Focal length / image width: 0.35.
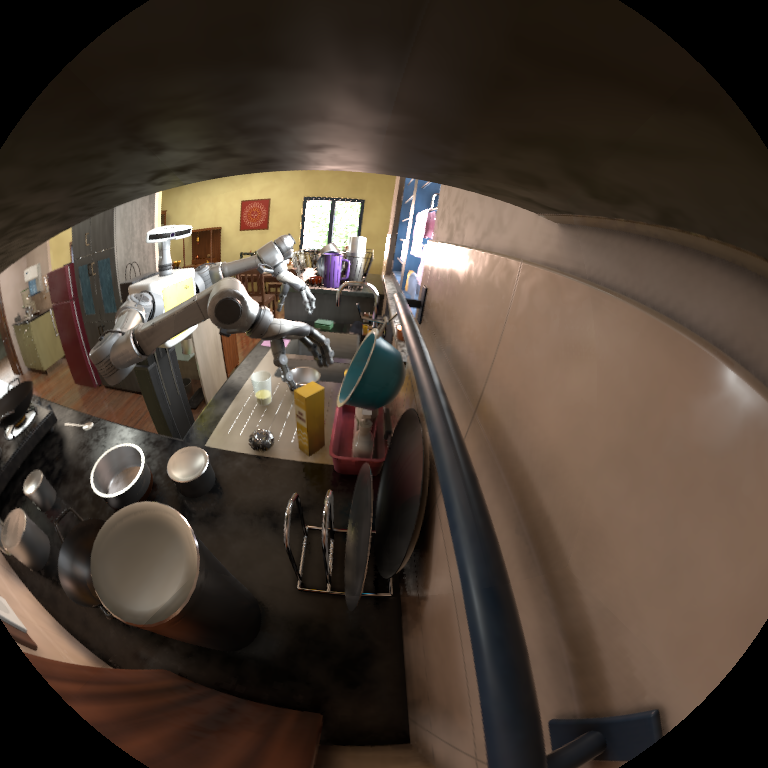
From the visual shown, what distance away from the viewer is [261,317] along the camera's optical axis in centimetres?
44.7

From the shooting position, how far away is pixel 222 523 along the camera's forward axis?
0.458 meters

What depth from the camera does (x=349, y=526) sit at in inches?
18.85

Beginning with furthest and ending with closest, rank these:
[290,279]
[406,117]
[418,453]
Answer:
[290,279] → [418,453] → [406,117]

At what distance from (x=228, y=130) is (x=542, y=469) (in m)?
0.200

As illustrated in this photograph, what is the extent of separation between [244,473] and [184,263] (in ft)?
19.767

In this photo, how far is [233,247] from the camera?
4.562 metres

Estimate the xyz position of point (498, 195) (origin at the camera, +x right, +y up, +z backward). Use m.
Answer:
(0.060, 0.099, -0.109)

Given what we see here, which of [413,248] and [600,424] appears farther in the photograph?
[413,248]

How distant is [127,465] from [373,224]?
5.251 m

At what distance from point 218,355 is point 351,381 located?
2162 mm

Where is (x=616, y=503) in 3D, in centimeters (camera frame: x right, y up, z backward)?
(9.3, -4.8, -7.3)

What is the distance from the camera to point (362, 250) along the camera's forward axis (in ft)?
4.901

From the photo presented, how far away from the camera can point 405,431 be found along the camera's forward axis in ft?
1.634

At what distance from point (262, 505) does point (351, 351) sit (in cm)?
105.9

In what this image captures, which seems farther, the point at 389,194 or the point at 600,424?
the point at 389,194

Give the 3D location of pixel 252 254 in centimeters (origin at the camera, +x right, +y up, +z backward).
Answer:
(-257.5, 253.6, -446.6)

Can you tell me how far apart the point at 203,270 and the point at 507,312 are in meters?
1.298

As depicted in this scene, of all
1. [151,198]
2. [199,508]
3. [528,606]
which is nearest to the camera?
[528,606]

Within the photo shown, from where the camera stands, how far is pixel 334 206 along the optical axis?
435.3 cm

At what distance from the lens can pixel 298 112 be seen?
1.65 inches

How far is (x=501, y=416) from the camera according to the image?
18.3 centimetres

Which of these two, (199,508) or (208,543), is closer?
(208,543)
